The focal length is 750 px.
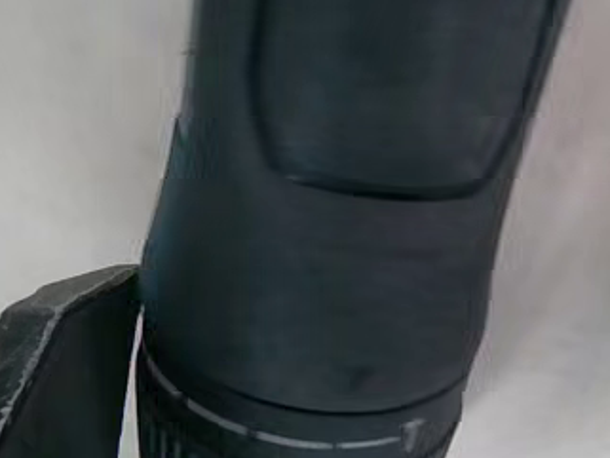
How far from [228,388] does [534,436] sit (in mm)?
53

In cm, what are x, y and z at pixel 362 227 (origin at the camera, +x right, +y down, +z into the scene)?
(0.6, 0.0, 7.3)

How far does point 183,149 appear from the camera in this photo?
0.080 meters

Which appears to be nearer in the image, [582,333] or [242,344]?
[242,344]

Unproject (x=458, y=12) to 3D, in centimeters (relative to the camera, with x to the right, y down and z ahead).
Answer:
(1.3, -1.9, 6.4)

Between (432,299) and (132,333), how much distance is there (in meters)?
0.040

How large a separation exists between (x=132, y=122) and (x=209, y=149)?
26mm

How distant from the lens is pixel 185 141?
0.079 metres

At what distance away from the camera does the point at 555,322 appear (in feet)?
0.333

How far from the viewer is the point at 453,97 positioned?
68 mm

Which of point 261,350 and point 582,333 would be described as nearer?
point 261,350

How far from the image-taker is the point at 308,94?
2.62 inches

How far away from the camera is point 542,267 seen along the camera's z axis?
0.321ft

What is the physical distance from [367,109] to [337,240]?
0.014 metres

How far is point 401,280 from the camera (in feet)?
0.250

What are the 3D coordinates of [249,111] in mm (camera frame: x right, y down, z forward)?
(-5, -11, 70)

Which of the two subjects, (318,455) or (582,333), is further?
(582,333)

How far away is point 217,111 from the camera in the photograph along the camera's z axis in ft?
0.239

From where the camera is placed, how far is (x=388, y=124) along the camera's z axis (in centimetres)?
6.8
